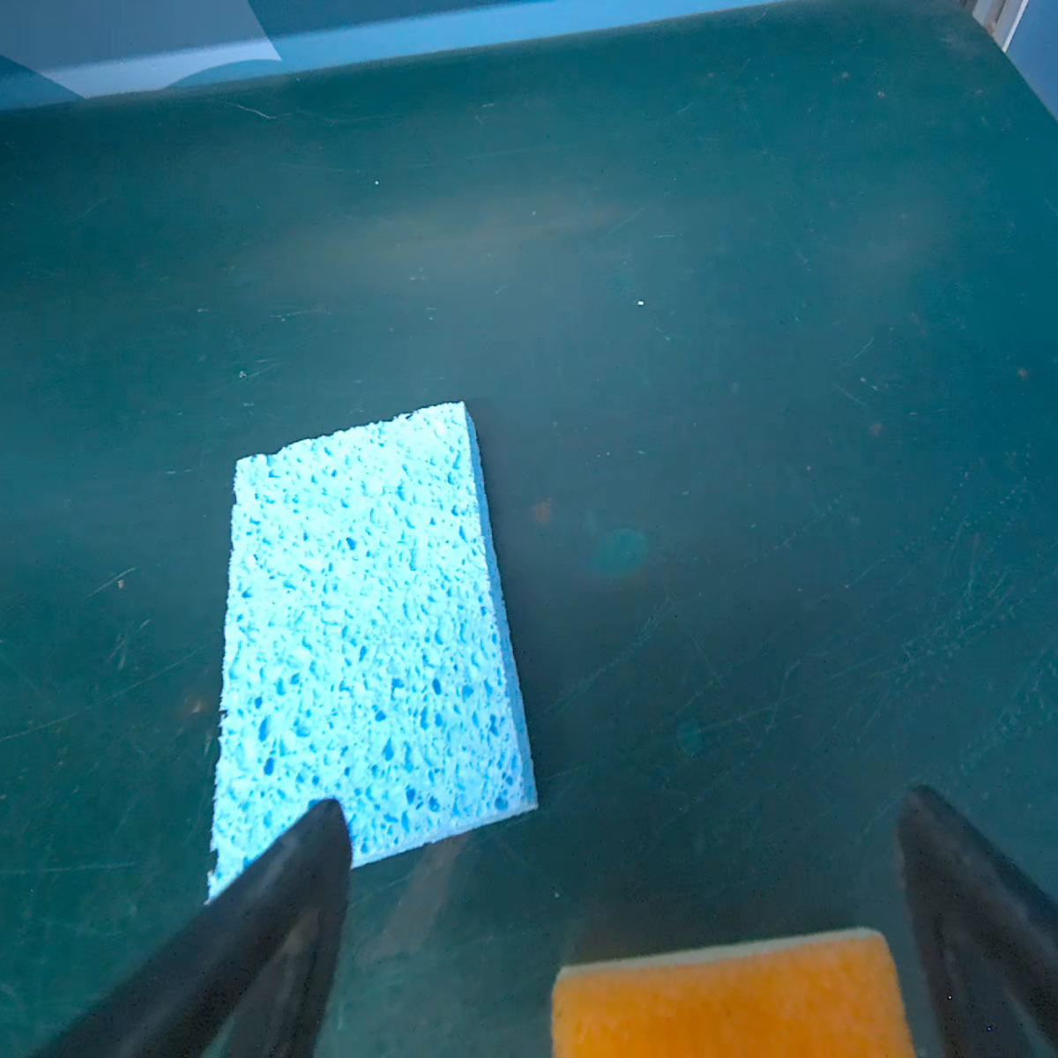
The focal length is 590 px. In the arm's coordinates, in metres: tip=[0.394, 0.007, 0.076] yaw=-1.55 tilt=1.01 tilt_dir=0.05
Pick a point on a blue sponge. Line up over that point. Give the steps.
Blue sponge: at (374, 707)
Going straight down, the gripper lands at: (618, 844)
Gap right in the picture ≈ -0.062 m
Gap up in the picture ≈ 0.029 m
Picture right, in the arm's axes = (cos(yaw), sin(yaw)) = (cos(-1.55), sin(-1.55)) = (0.021, -1.000)
Picture up, in the arm's axes = (-sin(yaw), cos(yaw)) = (1.000, 0.021)
Move = gap right × picture right + gap up × picture up = -0.062 × (0.021, -1.000) + 0.029 × (1.000, 0.021) = (0.028, 0.063) m
New position = tip + move = (0.394, 0.007) + (0.028, 0.063) = (0.422, 0.070) m
Length of the move = √(0.028² + 0.063²) = 0.069 m
Already lined up (within 0.02 m)? 0.069 ≥ 0.02, so no
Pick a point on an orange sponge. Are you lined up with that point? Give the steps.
Orange sponge: at (803, 997)
Going straight down, the gripper lands at: (618, 844)
Gap right in the picture ≈ 0.037 m
Gap up in the picture ≈ -0.026 m
Picture right, in the arm's axes = (cos(yaw), sin(yaw)) = (cos(-1.55), sin(-1.55)) = (0.021, -1.000)
Picture up, in the arm's axes = (-sin(yaw), cos(yaw)) = (1.000, 0.021)
Move = gap right × picture right + gap up × picture up = 0.037 × (0.021, -1.000) + (-0.026) × (1.000, 0.021) = (-0.025, -0.038) m
New position = tip + move = (0.394, 0.007) + (-0.025, -0.038) = (0.369, -0.031) m
Length of the move = √((-0.025)² + (-0.038)²) = 0.045 m
Lined up (within 0.02 m)? 0.045 ≥ 0.02, so no
